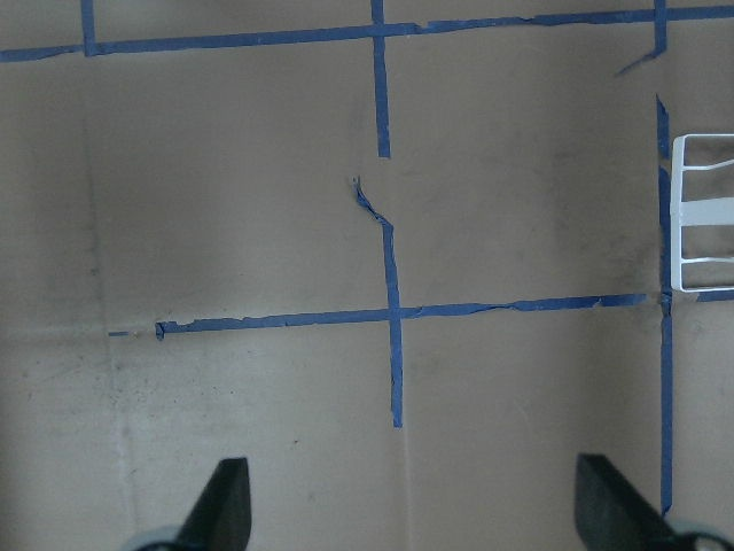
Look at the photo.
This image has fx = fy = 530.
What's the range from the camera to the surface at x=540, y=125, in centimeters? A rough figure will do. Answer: 45 cm.
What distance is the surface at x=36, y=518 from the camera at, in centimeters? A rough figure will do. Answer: 47 cm.
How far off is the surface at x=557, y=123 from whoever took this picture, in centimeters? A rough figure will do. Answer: 45 cm.
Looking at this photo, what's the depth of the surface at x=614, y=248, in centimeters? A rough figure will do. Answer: 46 cm.
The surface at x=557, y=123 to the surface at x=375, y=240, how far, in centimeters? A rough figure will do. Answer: 18 cm.
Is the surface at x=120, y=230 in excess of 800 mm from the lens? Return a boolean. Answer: False
